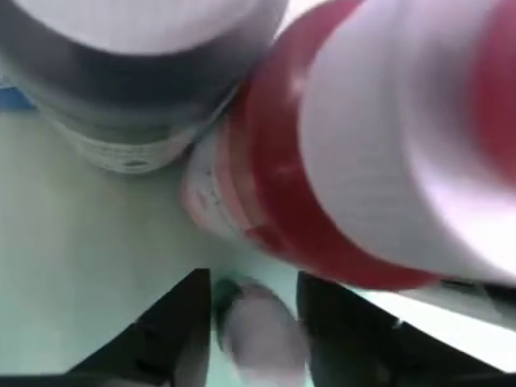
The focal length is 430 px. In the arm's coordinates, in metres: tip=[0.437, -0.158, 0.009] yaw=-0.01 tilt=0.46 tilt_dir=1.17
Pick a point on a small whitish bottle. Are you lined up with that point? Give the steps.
Small whitish bottle: at (262, 342)
Spot straight below the gripper: (254, 283)
Gap right in the image ≈ -0.002 m
Gap up in the image ≈ -0.012 m
Image right, in the arm's axes = (cos(yaw), sin(yaw)) = (cos(-0.01), sin(-0.01)) = (1.000, -0.010)
Image up, in the arm's axes = (-sin(yaw), cos(yaw)) = (0.010, 1.000)
Move = gap right × image right + gap up × image up = -0.002 × (1.000, -0.010) + (-0.012) × (0.010, 1.000) = (-0.002, -0.012) m
Target = tip + move = (0.437, -0.158) + (-0.002, -0.012) = (0.435, -0.170) m
Distance to move = √((-0.002)² + (-0.012)²) = 0.012 m
Lined up (within 0.02 m)? 0.012 < 0.02, so yes
